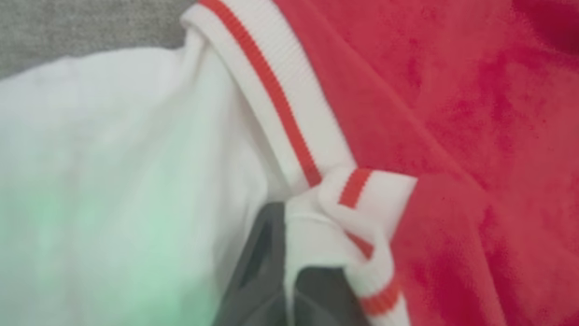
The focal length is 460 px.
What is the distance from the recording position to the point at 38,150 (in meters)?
0.08

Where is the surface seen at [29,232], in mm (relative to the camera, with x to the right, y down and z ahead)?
(-45, 12, 81)

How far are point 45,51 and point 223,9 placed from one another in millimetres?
37

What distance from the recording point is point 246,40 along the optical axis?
95 millimetres

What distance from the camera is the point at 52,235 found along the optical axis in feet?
0.27

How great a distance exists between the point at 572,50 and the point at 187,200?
150 millimetres

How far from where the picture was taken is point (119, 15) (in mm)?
101

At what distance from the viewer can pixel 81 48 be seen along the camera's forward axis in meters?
0.10

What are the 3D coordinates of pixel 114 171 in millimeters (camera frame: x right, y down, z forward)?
(-33, 2, 86)

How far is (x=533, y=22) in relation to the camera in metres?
0.16

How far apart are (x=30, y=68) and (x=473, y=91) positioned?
0.12 metres

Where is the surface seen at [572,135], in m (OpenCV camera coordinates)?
(0.092, -0.009, 0.148)

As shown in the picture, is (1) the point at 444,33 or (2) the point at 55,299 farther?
(1) the point at 444,33

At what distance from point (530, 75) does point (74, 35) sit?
0.448ft

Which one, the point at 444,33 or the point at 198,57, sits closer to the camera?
the point at 198,57

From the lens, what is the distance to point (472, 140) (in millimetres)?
132

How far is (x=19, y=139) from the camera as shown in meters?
0.08

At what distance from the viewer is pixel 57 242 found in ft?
0.27

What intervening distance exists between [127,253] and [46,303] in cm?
1.5
